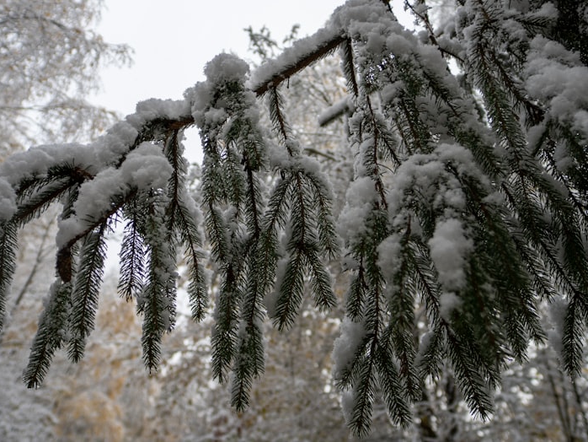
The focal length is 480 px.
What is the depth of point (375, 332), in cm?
46.9
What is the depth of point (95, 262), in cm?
48.0
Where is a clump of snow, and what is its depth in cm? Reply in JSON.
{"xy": [113, 185], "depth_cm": 45.4}
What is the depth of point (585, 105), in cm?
42.5
